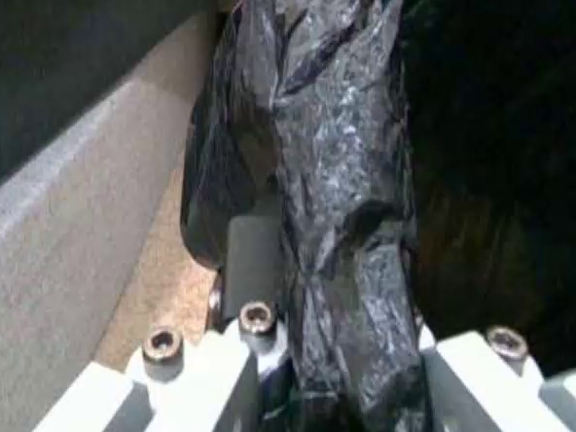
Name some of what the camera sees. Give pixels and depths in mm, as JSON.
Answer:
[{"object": "black bag", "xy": [342, 180], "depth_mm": 93}]

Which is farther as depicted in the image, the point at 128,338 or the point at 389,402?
the point at 128,338

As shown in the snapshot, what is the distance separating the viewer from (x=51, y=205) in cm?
38.1

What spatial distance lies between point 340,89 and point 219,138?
5.4 cm

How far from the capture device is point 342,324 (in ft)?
0.292

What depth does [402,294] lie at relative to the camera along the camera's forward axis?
9.1cm

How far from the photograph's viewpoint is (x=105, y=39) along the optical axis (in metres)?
0.442

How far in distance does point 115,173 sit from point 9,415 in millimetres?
208

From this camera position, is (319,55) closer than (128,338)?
Yes

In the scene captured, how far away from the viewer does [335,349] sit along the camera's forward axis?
8.8cm

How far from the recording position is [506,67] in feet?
0.554

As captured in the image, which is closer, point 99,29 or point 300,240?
point 300,240

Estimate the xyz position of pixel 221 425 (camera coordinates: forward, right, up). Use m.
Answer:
(0.077, -0.011, -0.026)

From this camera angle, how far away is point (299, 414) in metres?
0.089

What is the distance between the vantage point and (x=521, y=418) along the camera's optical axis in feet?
0.243

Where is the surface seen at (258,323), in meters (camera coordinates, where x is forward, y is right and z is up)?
(0.100, -0.006, -0.017)
